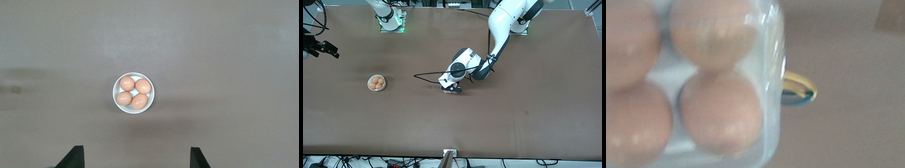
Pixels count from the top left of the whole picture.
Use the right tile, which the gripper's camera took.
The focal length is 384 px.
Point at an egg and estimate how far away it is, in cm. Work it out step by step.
Pixel: (719, 108)
Edges: (681, 117), (761, 109)
Size in pixels = √((761 - 681)² + (117 - 109)²) = 80 px
Real size ≈ 4.0 cm
Distance from the camera = focal length × real size / size in pixels = 384 × 4.0 / 80 = 19.2 cm
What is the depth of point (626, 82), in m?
0.173
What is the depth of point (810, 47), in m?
0.240
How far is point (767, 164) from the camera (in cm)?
26.7
